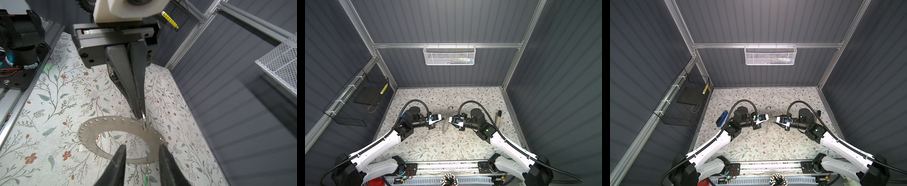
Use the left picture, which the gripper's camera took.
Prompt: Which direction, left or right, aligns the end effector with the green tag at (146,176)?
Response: right

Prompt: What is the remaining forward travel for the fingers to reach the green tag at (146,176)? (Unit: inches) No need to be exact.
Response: 4

